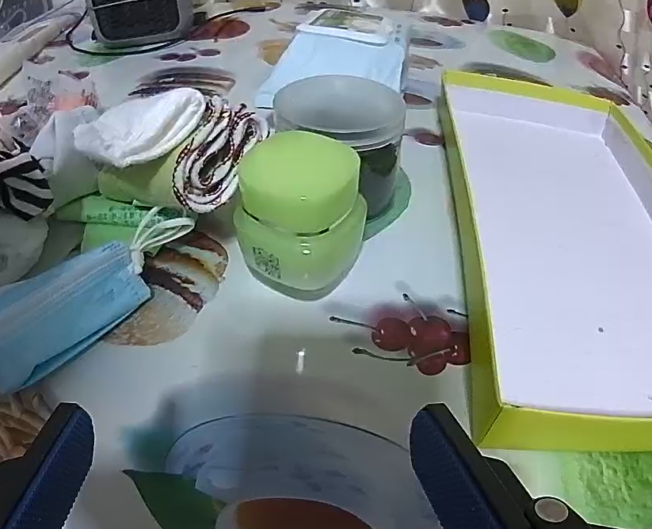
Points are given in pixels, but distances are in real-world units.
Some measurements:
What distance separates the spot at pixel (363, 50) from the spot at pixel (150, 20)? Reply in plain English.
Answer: The actual distance between the spot at pixel (363, 50) and the spot at pixel (150, 20) is close to 29.9 cm.
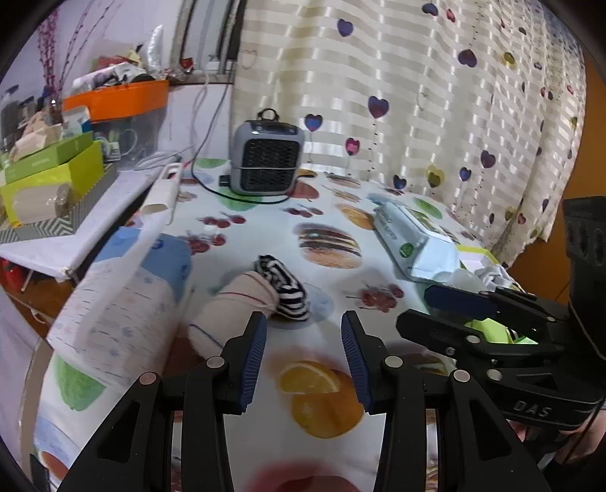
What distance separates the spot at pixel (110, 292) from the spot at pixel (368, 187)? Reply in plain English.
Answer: The actual distance between the spot at pixel (110, 292) and the spot at pixel (368, 187) is close to 58.1 cm.
